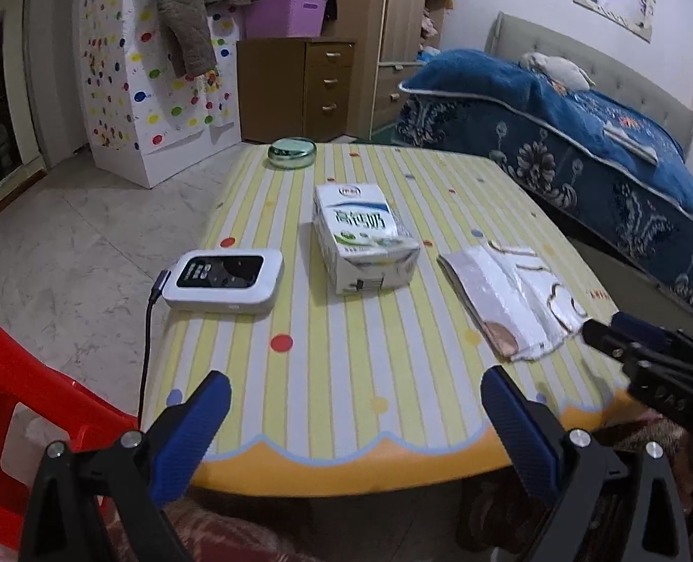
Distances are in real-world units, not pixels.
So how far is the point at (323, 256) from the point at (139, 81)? Approximately 51.3 in.
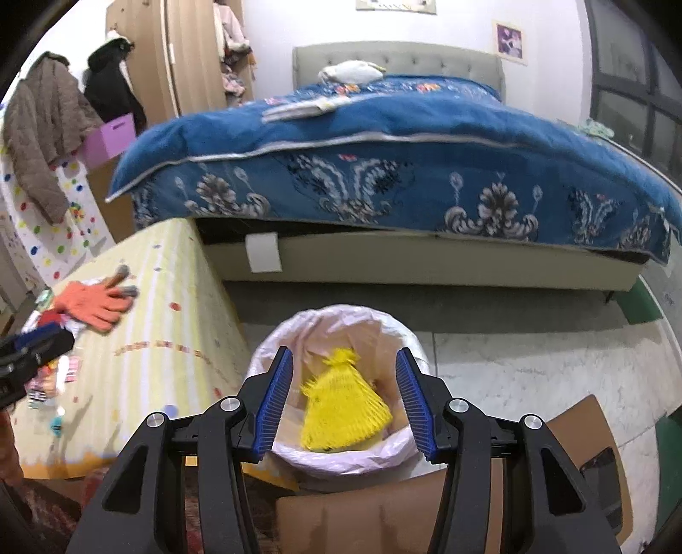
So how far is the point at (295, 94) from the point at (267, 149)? Approximately 62.9 in.
